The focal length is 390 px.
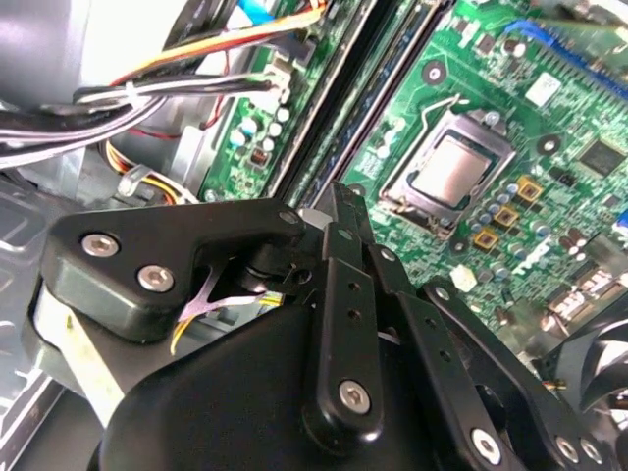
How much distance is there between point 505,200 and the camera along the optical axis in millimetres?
217

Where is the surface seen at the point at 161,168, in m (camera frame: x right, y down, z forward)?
(-0.094, -0.040, 0.240)

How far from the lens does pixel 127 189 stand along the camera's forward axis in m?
0.196

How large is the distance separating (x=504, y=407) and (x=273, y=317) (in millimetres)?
64

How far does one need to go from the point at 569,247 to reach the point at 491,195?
0.065 m

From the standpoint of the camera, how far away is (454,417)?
0.070m

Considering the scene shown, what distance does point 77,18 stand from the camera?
0.660ft

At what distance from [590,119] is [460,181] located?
70 mm

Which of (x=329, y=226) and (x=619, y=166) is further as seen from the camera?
(x=619, y=166)

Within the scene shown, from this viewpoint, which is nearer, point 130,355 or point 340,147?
point 130,355

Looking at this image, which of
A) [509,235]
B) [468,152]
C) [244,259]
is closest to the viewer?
[244,259]

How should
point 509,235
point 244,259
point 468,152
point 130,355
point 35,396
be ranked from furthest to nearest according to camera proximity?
1. point 509,235
2. point 468,152
3. point 35,396
4. point 244,259
5. point 130,355

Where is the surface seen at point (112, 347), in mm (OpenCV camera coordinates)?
(-36, 21, 70)

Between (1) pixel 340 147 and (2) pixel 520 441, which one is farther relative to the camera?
(1) pixel 340 147

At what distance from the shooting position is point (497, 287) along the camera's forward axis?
0.260 meters

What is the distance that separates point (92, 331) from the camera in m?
0.071

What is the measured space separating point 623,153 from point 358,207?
0.517 ft

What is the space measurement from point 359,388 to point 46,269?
61mm

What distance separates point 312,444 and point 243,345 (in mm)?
21

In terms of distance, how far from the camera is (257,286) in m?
0.113

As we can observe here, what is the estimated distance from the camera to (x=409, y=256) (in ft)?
0.819

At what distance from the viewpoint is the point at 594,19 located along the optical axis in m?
0.128

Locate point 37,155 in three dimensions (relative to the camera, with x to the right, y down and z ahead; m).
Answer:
(-0.106, -0.030, 0.148)
